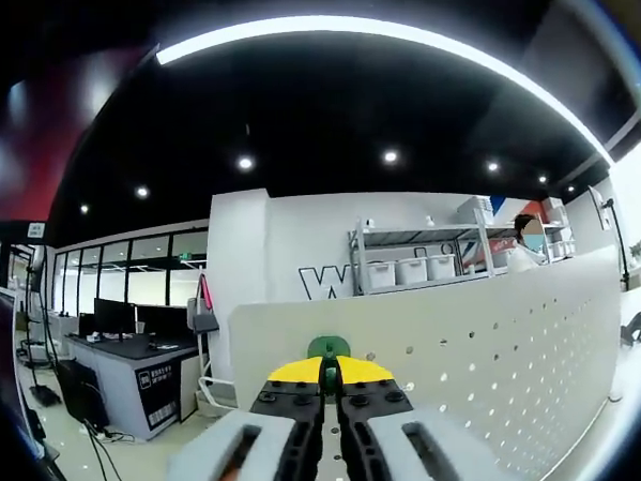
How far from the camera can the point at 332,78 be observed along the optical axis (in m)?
1.831

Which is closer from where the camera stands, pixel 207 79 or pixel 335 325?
pixel 335 325

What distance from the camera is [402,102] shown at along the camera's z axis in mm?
2043

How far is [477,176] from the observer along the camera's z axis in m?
3.003

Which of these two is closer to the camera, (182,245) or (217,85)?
(217,85)

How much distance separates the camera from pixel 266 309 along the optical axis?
131 millimetres

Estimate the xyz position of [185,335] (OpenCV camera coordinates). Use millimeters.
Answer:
(-1764, 1211, 2370)

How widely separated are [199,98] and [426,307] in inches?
103.67

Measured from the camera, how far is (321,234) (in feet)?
9.050

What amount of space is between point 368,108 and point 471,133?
148.6 centimetres

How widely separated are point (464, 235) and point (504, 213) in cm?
149.8

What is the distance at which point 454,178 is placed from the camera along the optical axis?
119.33 inches

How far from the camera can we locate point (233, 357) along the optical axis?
0.402ft

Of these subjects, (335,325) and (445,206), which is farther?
(445,206)

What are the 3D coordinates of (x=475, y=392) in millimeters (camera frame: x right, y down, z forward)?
(115, 111, 109)

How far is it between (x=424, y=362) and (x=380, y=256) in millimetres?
2644

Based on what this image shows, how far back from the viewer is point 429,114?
6.998 ft
